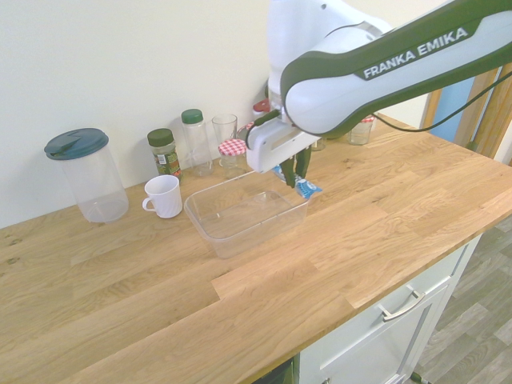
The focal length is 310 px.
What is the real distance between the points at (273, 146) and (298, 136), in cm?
5.5
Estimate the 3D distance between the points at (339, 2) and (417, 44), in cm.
16.0
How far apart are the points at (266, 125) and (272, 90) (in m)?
0.053
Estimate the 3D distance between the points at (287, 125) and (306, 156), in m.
0.116
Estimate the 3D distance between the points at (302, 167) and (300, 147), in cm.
6.8
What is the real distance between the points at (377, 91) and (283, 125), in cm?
21.1
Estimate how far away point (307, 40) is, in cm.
39.6
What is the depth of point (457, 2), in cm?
24.0
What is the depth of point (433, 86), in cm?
27.4
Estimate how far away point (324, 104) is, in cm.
32.6
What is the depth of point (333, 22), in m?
0.377
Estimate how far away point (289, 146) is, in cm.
53.4
